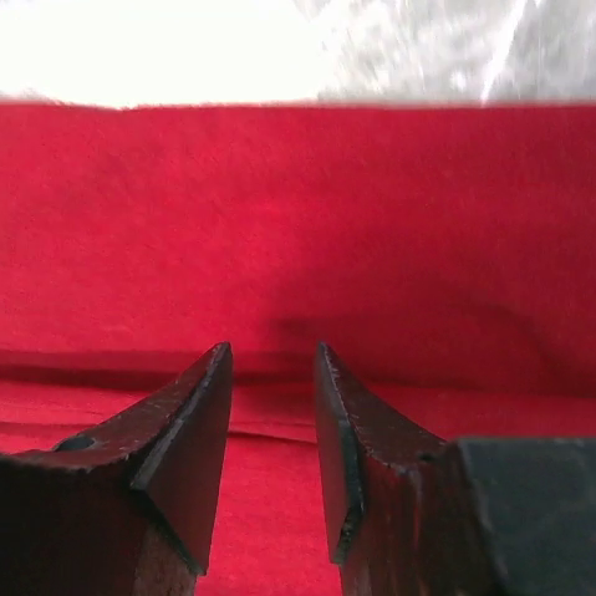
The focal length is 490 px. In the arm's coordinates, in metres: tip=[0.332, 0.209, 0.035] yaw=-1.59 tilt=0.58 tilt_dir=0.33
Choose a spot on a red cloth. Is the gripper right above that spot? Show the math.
Red cloth: pixel (479, 255)
Where the gripper would land: (288, 328)
Offset right in the image ~ 0.059 m
Offset up in the image ~ 0.028 m
Image right, in the arm's axes = (cos(yaw), sin(yaw)) = (cos(-1.59), sin(-1.59)) = (-0.019, -1.000)
Image up, in the arm's axes = (-sin(yaw), cos(yaw)) = (1.000, -0.019)
Move = offset right * image right + offset up * image up = 0.059 * (-0.019, -1.000) + 0.028 * (1.000, -0.019) = (0.027, -0.060) m
Goal = tip + move = (0.332, 0.209) + (0.027, -0.060) = (0.359, 0.149) m
Distance to move = sqrt(0.027**2 + (-0.060)**2) = 0.066 m
Lined up (within 0.02 m)? 0.066 >= 0.02, so no
